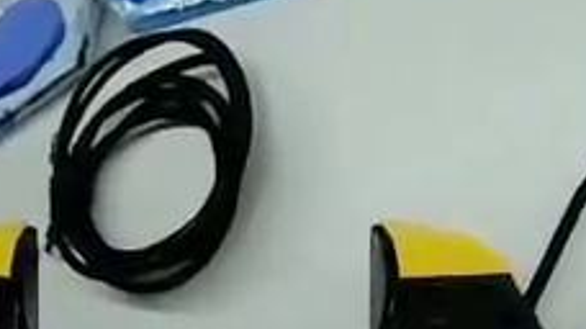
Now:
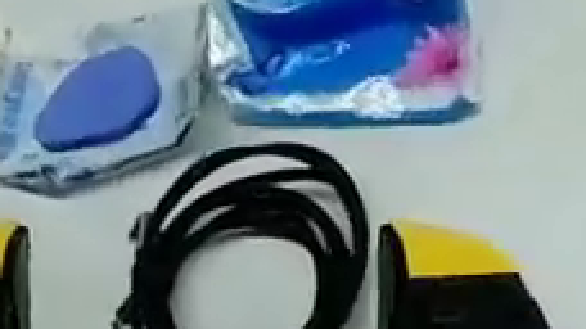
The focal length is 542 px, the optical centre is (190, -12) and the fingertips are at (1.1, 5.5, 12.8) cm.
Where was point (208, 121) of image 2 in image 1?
[106, 36]
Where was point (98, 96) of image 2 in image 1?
[13, 45]
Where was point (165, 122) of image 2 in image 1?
[69, 49]
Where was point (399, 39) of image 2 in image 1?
out of view
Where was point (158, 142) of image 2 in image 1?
[63, 68]
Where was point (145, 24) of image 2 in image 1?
out of view
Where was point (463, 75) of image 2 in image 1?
out of view
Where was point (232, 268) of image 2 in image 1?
[139, 163]
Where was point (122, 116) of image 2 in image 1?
[33, 56]
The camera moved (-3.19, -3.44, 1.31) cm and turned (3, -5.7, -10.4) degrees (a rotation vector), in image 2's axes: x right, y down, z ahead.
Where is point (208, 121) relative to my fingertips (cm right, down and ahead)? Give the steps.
Same point in image 1: (106, 36)
Lens distortion: small
Corrected for the turn = (106, 36) rotated by (-3, 5.7, 10.4) degrees = (150, 53)
Shift in y = 53 - 121 = -68 px
Pixels from centre = 53 - (-12) = 65 px
Depth = (focal length * move down - pixels from centre * move ahead) / shift = (542 * (-3.44) - 65 * 1.31) / (-68) = (-1864.48 - 85.15) / (-68) = -1949.63 / (-68) = 28.7 cm
Right of the camera ≈ 1.0 cm
Down from the camera ≈ 7.2 cm
From the fingertips = (right, down, depth) - fingertips = (1.0, 7.2, 28.7) - (1.1, 5.5, 12.8) = (-0.1, 1.7, 15.9) cm
Would the fingertips close on that exact spot? no
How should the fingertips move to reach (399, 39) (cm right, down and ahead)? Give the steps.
Same point in image 1: out of view, so can't triangulate
Depth ≈ 23.4 cm
Right of the camera ≈ 9.6 cm
Down from the camera ≈ 2.4 cm
From the fingertips = (right, down, depth) - fingertips = (9.6, 2.4, 23.4) - (1.1, 5.5, 12.8) = (8.5, -3.1, 10.6) cm
Would the fingertips close on that exact spot? no
